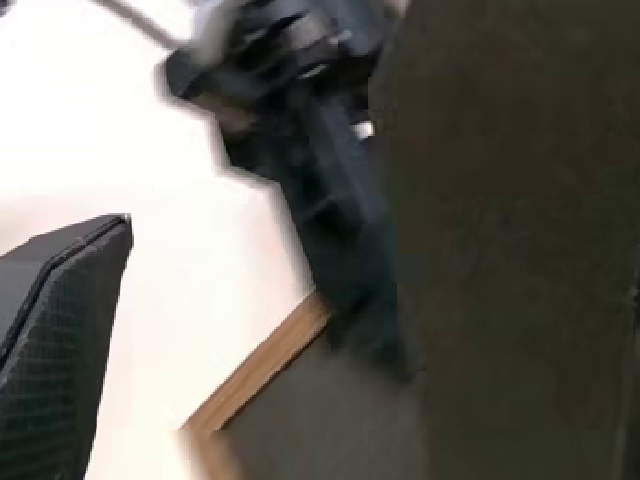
### Using depth, how far is the fold-out stand seen at (519, 201) from the surface at (629, 225)? Reply in plain English.
A string stretched from the fold-out stand seen at (519, 201) to the surface at (629, 225) would measure 15 millimeters.

### Using depth, how far is the surface at (429, 291) from the surface at (396, 129)? Reply in plain English.
A string stretched from the surface at (429, 291) to the surface at (396, 129) would measure 26 millimeters.

### Using depth, how far is the surface at (300, 92) from the surface at (501, 34)? Reply in plain English.
A string stretched from the surface at (300, 92) to the surface at (501, 34) would measure 99 millimeters.

